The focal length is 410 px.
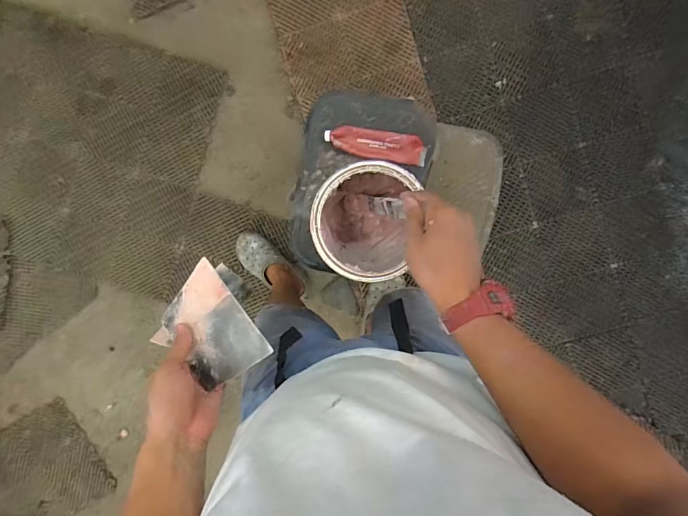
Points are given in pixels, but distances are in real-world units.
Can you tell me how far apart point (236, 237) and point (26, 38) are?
0.912m

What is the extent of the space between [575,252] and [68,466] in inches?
75.98

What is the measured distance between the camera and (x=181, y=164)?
53.78 inches

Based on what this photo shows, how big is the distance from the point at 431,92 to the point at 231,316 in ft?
3.539

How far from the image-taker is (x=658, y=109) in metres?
1.233

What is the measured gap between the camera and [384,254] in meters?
0.756

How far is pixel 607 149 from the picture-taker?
4.191ft

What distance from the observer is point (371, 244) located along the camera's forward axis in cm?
75.9

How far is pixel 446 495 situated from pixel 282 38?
1.355 metres

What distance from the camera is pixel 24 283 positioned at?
1.405 metres

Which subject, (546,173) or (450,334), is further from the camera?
(546,173)

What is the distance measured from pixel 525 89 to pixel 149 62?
47.06 inches

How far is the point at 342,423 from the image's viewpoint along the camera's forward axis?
0.318 meters

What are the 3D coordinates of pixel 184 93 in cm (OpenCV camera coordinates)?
(-51.9, -53.5, 133.8)

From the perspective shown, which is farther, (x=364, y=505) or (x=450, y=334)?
(x=450, y=334)

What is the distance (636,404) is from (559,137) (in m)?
0.876

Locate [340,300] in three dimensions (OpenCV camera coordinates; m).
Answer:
(-0.013, 0.143, 1.386)

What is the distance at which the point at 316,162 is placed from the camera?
29.53 inches

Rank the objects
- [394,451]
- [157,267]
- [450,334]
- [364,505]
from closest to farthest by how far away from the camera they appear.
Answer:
[364,505], [394,451], [450,334], [157,267]

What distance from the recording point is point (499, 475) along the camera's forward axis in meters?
0.257

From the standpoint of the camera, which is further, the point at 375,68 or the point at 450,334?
the point at 375,68

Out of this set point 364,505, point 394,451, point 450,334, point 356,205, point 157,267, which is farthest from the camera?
point 157,267

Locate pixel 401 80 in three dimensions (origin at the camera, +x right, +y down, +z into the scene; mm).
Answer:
(180, -554, 1284)
